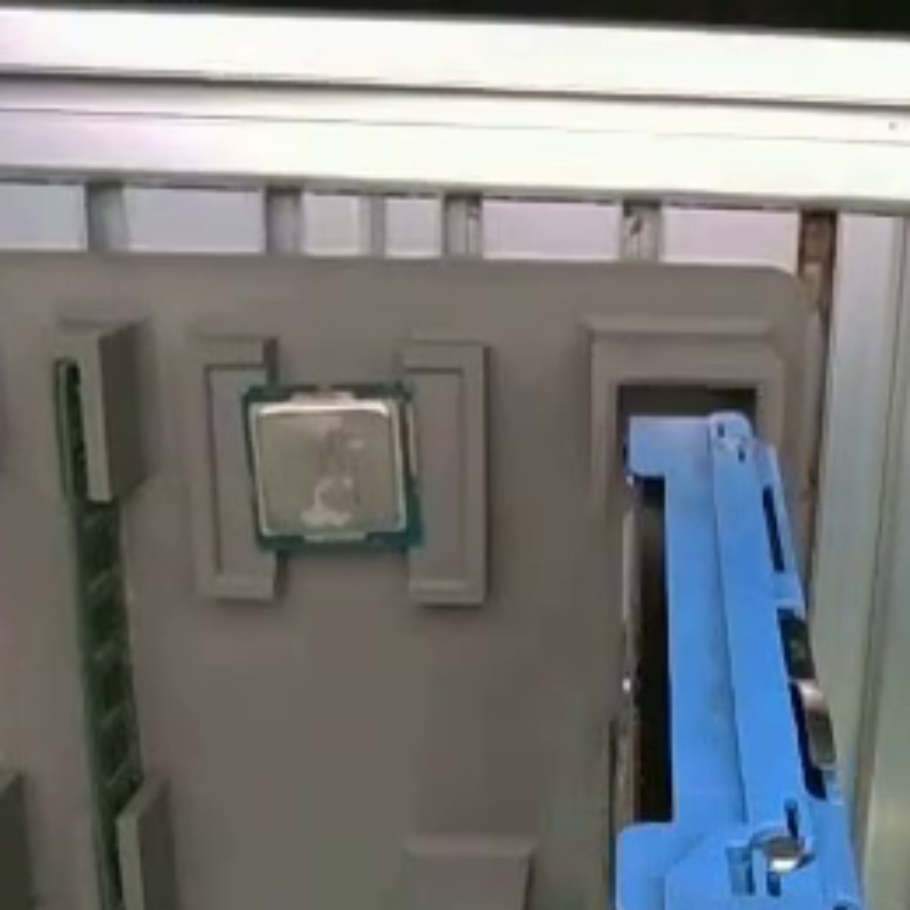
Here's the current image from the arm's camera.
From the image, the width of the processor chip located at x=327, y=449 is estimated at 3.5 cm.
